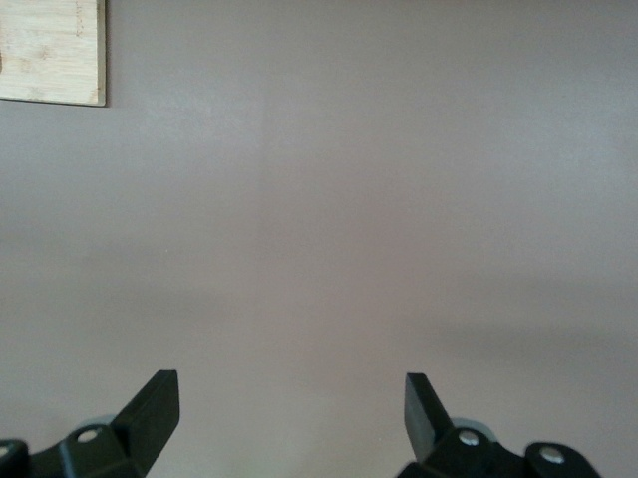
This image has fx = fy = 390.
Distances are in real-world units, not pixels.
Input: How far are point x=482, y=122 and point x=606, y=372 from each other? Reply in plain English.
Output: 38 cm
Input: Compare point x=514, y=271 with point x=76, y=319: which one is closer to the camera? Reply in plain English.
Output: Point x=514, y=271, it seems.
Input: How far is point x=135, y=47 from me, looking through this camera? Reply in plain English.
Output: Roughly 54 cm.
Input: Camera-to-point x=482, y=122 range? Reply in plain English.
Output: I'd say 50 cm.
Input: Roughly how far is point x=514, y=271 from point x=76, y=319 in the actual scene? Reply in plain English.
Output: roughly 67 cm
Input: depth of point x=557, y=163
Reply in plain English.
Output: Maybe 49 cm.
